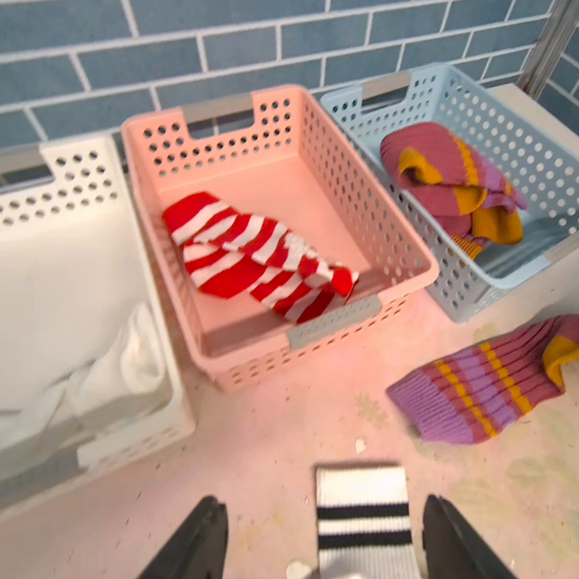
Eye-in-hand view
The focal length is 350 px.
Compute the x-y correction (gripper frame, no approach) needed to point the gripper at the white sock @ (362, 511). 2.9 cm right and 17.5 cm down
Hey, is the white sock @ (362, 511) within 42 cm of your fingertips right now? Yes
